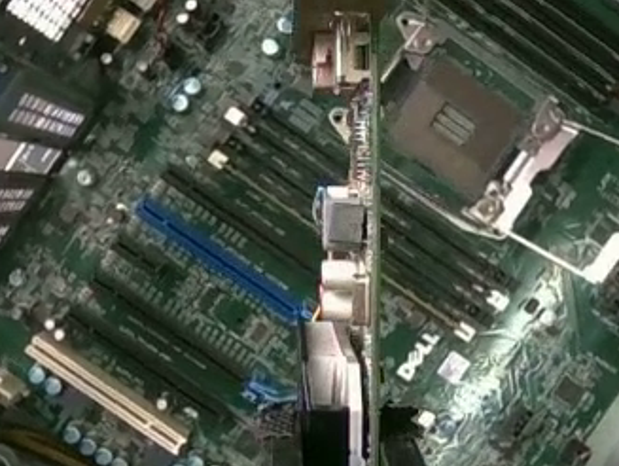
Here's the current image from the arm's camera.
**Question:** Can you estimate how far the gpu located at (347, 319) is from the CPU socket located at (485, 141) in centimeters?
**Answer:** 22.2

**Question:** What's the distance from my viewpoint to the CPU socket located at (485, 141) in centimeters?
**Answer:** 35.6

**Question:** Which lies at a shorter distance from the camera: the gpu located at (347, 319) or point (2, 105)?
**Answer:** gpu located at (347, 319)

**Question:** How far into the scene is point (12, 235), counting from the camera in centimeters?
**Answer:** 35.3

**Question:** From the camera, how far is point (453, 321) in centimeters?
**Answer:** 35.8

